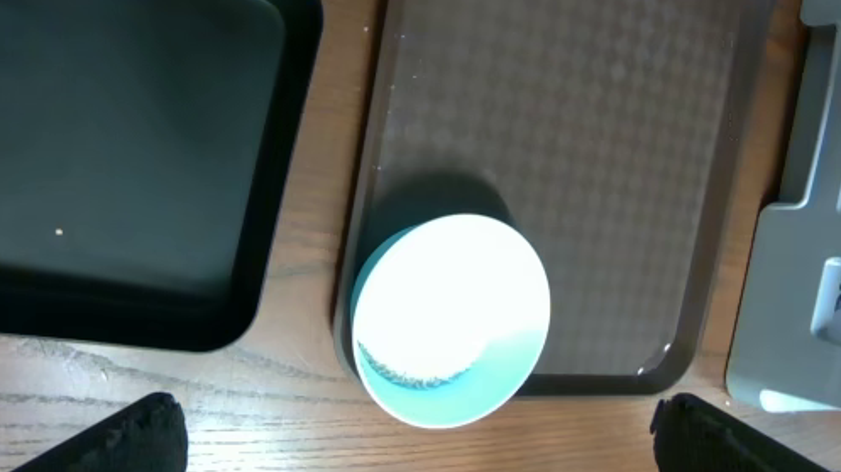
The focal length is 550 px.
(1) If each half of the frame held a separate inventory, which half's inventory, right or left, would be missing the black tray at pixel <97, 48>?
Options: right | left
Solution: right
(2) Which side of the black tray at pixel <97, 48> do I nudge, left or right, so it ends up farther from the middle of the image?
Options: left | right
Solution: right
